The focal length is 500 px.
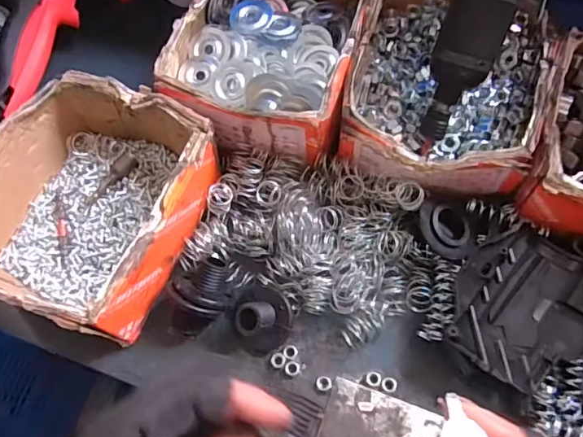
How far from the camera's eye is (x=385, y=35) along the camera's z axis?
0.415 metres

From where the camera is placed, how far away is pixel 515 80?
0.384 m

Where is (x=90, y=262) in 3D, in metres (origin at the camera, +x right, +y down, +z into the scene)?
(-0.151, 0.033, 0.372)

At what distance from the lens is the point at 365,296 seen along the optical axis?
1.165 feet

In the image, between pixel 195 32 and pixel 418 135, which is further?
pixel 195 32

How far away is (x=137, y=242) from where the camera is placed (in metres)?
0.307

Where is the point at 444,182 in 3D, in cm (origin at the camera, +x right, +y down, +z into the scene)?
(10.3, -2.4, 33.9)

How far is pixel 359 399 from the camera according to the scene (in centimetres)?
33.2

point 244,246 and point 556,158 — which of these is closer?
point 556,158

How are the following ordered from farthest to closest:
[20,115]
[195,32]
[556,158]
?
1. [195,32]
2. [20,115]
3. [556,158]

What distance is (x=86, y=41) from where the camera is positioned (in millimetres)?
486

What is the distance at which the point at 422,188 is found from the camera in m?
0.354

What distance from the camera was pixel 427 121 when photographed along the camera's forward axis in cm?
36.5

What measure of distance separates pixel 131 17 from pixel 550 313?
0.485 metres

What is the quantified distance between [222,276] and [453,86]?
207 mm

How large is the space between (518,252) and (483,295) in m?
0.037

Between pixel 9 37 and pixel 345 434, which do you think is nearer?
pixel 345 434

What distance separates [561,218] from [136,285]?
0.941ft

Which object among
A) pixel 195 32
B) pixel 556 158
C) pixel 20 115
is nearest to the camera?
pixel 556 158

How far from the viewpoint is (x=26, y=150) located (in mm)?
370

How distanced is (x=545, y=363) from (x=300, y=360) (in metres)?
0.151

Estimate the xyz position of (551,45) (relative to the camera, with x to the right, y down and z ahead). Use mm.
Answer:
(187, -125, 361)

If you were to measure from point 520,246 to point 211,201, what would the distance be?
218 millimetres
